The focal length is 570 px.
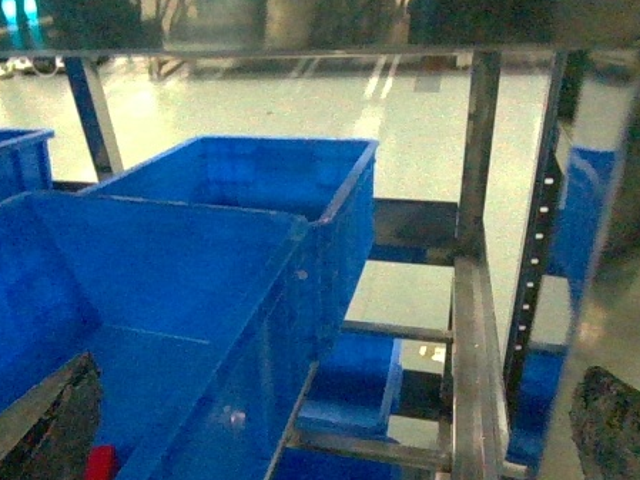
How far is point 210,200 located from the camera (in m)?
1.03

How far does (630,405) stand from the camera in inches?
3.46

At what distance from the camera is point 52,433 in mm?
79

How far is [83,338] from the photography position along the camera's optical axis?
62.8cm

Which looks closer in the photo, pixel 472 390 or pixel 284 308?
pixel 284 308

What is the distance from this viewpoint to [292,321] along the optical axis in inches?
19.86

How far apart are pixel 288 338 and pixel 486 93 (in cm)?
53.3

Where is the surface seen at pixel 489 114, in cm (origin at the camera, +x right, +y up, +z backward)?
(24.8, 18.4, -86.0)

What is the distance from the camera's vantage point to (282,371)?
0.49m

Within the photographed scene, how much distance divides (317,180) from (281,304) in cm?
54.7

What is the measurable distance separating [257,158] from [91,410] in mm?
928

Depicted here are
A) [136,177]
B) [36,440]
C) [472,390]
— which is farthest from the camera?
[136,177]

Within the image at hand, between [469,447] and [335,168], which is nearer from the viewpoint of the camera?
[469,447]

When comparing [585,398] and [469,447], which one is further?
[469,447]

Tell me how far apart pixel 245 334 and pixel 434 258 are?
0.61m

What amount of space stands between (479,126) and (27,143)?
2.604 feet

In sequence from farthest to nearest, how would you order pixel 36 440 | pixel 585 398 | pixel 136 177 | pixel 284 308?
pixel 136 177 > pixel 284 308 > pixel 585 398 > pixel 36 440

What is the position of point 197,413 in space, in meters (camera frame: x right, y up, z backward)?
(-0.070, -0.099, -0.319)

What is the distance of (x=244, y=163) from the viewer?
101.0cm

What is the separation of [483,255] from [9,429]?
0.81 m

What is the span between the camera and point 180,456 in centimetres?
30.2

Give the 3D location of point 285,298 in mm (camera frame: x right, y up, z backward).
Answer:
(-29, -49, -475)

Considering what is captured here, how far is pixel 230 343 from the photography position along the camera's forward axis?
1.195 feet
